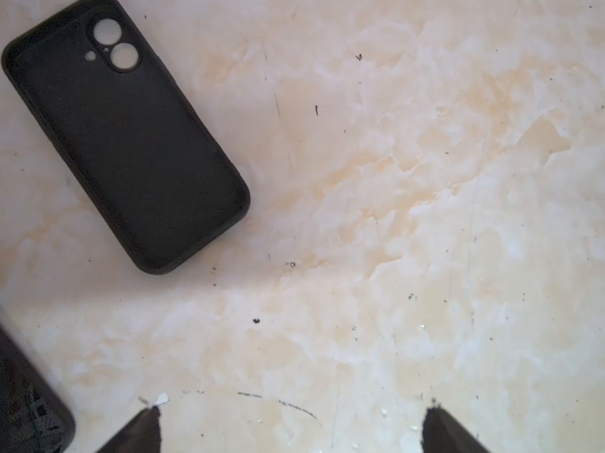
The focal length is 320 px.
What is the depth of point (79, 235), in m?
0.18
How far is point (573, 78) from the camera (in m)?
0.24
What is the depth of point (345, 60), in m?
0.22
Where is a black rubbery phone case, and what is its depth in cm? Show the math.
Location: (162, 182)
Endpoints: (48, 19), (205, 245)
Span in pixels = sqrt((205 - 48)**2 + (245 - 19)**2) = 275 px
Physical span ~ 15.3 cm
Depth = focal length * physical span / span in pixels = 320 * 15.3 / 275 = 17.8 cm
